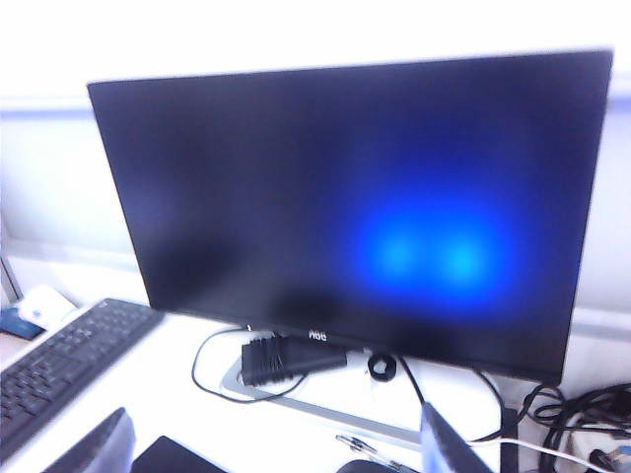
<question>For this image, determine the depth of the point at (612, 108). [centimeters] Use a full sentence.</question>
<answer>The point at (612, 108) lies at roughly 45.5cm from the camera.</answer>
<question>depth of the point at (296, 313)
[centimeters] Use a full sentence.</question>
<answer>Measured from the camera, the point at (296, 313) is 56.5cm away.</answer>
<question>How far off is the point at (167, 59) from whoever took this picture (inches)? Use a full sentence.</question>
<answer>The estimated depth of the point at (167, 59) from the camera is 25.0in.</answer>
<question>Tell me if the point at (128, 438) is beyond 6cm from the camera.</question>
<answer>Yes</answer>
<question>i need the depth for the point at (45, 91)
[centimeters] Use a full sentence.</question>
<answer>The point at (45, 91) appears at a camera distance of 68.9cm.</answer>
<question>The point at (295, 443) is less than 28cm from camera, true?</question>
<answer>No</answer>
